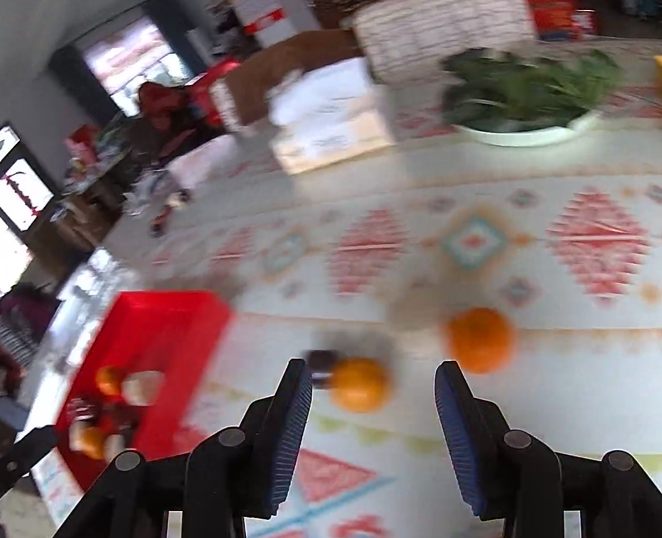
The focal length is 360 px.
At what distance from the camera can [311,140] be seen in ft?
1.351

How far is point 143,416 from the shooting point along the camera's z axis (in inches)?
11.73

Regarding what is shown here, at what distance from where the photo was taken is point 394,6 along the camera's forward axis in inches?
26.86

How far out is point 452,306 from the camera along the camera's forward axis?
0.224m

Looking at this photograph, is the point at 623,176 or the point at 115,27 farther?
the point at 115,27

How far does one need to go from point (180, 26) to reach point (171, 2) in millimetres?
636

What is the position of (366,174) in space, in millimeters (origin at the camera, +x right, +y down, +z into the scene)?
(38, -104, 385)

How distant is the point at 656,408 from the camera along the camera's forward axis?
114mm

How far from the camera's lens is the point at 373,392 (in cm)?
18.7

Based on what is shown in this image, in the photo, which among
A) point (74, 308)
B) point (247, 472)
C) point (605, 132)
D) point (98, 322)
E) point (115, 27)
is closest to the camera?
point (247, 472)

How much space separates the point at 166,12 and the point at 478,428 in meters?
7.907

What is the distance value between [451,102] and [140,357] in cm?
45.9

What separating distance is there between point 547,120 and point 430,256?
0.542ft

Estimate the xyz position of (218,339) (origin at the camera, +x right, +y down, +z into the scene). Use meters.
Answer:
(-0.105, 0.064, 0.316)

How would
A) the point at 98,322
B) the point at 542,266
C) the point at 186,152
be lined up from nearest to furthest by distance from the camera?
the point at 542,266 → the point at 98,322 → the point at 186,152

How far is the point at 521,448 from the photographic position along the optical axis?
0.224 feet

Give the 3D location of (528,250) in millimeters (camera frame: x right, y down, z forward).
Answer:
(134, -13, 219)

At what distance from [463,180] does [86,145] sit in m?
4.664

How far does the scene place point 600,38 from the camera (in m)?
0.374

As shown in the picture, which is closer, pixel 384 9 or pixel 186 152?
pixel 384 9

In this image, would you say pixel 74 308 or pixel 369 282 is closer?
pixel 369 282

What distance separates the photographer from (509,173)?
0.277 meters

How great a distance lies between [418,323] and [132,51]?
7050 millimetres
